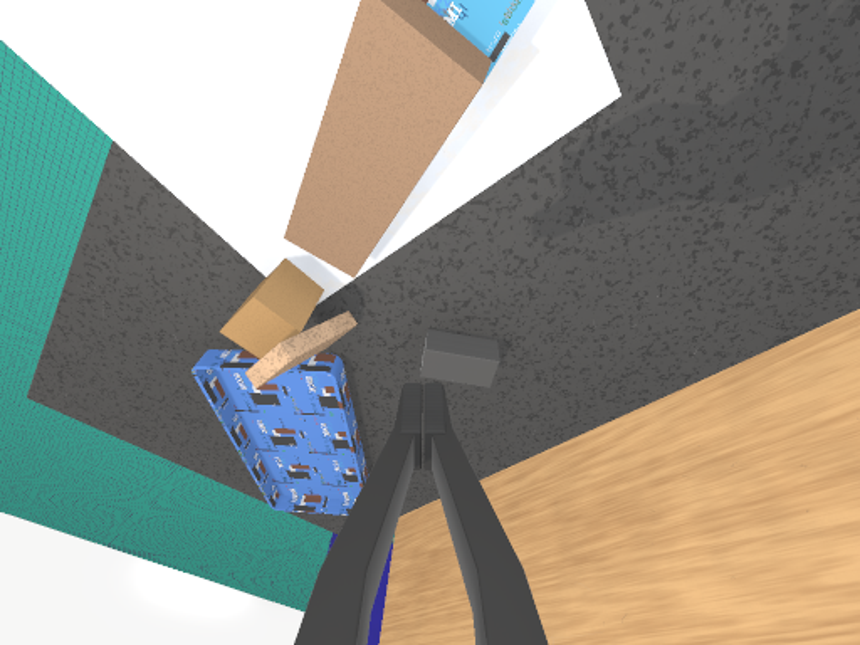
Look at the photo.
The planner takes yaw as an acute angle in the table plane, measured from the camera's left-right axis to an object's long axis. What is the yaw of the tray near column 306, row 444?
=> 89°
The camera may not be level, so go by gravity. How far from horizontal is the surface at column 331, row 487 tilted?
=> 0°
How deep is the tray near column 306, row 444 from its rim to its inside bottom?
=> 2cm
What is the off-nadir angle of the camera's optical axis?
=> 38°
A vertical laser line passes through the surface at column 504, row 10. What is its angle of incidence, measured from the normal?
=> 0°
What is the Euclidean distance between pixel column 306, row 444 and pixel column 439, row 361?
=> 27cm
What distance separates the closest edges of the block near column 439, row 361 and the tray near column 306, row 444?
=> 9cm
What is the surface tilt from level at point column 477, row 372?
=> 0°
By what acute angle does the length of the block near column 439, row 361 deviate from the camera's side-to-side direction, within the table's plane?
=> 9°
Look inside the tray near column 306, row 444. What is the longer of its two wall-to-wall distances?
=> 32cm
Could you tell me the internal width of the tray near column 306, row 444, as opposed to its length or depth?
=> 15cm
